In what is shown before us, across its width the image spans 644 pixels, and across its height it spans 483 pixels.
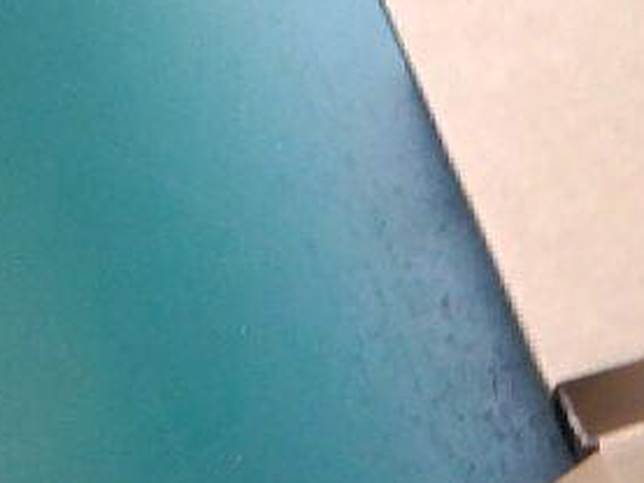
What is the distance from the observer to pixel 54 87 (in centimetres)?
50.5

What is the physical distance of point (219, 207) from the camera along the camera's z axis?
1.516ft

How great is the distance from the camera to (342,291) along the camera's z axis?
43.5 centimetres

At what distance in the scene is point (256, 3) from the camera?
0.49 meters

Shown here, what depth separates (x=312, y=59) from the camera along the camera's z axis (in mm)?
477

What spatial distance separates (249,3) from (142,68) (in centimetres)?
5.3

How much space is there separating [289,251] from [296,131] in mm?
52

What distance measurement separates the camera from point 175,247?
46.1cm

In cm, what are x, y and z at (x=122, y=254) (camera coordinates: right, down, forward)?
(-7.9, 0.5, 46.6)

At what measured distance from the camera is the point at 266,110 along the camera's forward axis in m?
0.47

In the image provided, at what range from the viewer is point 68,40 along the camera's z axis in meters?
0.51

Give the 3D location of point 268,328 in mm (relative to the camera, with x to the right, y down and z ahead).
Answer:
(-20, 33, 437)

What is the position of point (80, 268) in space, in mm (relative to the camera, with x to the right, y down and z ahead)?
(-96, 11, 468)

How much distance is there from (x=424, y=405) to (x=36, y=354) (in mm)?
157

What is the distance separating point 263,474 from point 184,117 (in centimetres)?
15.6

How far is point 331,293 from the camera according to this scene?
0.44 meters

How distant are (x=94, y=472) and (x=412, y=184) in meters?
0.16

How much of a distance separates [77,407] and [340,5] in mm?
194
